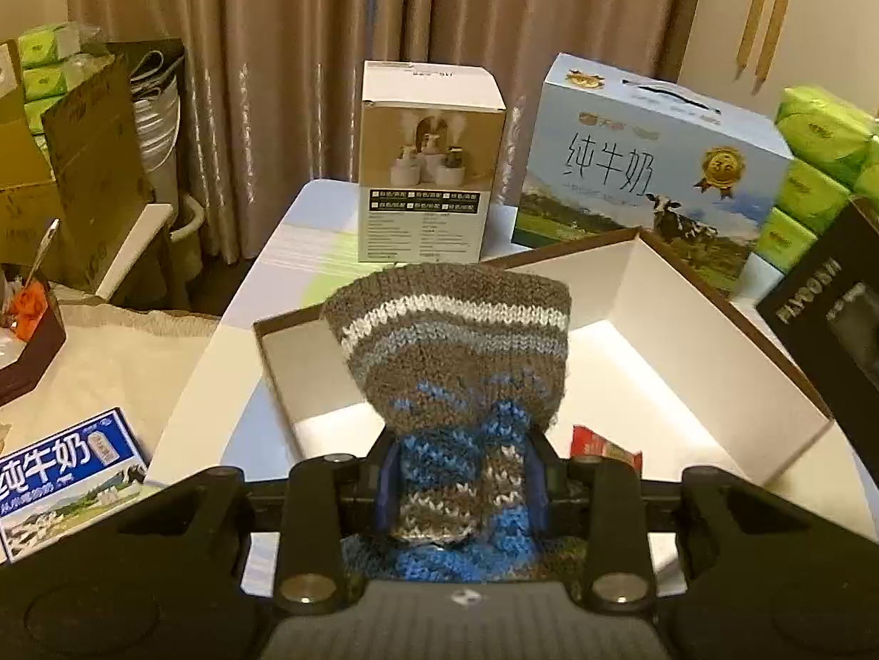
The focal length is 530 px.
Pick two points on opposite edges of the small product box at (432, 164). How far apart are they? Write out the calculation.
Actual size: about 12.9 cm
Edges: (360, 161), (495, 167)
Apparent size = sqrt((495 - 360)^2 + (167 - 161)^2) = 135 px
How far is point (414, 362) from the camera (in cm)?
14.4
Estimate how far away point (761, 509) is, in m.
0.075
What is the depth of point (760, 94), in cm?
84.3
